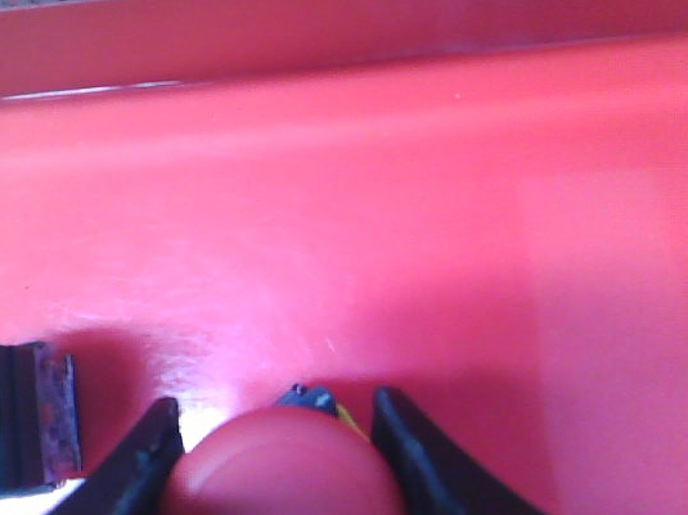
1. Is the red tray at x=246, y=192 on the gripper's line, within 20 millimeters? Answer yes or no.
No.
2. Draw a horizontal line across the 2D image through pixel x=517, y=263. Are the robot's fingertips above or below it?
In the 2D image, the robot's fingertips are below pixel x=517, y=263.
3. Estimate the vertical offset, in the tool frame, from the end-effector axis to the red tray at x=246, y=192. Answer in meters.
The TCP, moving up or down in the tool frame to center on the red tray at x=246, y=192, needs to go 0.028 meters up.
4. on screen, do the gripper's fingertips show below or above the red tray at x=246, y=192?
The gripper's fingertips appear below the red tray at x=246, y=192 in the image.
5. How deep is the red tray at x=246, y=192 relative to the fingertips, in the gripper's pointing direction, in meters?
The forward offset of the red tray at x=246, y=192 from the gripper's fingertips along the approach axis is 0.080 meters.
